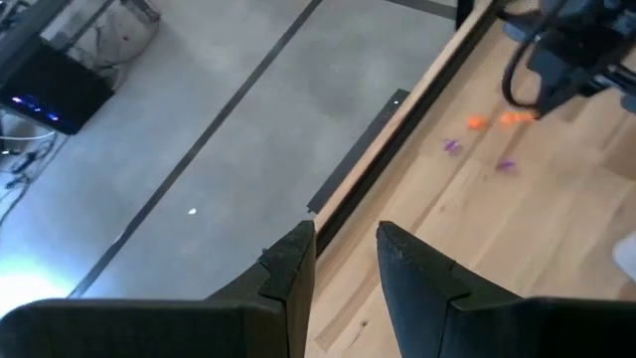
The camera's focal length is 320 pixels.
**Question:** Measure how far the surface at <160, 72> and the surface at <153, 89> are from each other. I need it in metres.
**Answer:** 0.15 metres.

**Question:** Work out how far the surface at <18, 211> is from the camera's viewpoint. I need it in metres.
**Answer:** 2.24 metres.

**Question:** Could you estimate how far the surface at <222, 188> is from the camera (metres)?
**Answer:** 1.72 metres.

**Question:** How far does the camera sit from the surface at <38, 254> (metres)?
**Answer:** 2.01 metres.

**Question:** Estimate how far the surface at <33, 282> lies from the surface at <18, 211> in the physical scene. I need it in metres.
**Answer:** 0.63 metres.

